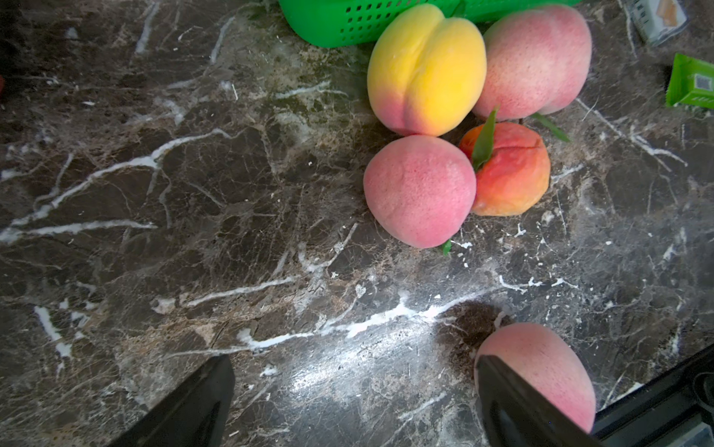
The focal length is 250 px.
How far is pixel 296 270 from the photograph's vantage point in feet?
0.686

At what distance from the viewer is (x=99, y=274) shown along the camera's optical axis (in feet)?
0.600

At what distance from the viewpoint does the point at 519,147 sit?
0.180 meters

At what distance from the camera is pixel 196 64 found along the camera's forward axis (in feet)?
0.662

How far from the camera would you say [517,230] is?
0.250 metres

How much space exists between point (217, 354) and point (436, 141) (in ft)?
0.717

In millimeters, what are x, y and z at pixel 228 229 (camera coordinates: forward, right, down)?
(201, -102, 4)

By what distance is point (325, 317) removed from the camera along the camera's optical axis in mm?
212

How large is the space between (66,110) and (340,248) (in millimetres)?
225

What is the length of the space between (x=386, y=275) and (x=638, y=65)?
360 millimetres

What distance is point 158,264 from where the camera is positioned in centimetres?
19.0

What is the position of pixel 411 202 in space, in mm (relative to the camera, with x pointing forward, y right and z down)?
(164, 35, -13)

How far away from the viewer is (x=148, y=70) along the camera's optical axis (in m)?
0.195

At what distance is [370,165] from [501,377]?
0.463 feet

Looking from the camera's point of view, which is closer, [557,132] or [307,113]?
[307,113]

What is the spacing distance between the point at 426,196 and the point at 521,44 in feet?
0.405

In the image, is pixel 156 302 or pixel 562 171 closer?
pixel 156 302

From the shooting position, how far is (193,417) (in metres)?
0.073

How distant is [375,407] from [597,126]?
34.6 cm

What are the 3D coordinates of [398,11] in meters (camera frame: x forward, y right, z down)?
(0.182, 0.030, -0.142)

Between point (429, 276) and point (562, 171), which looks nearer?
point (429, 276)
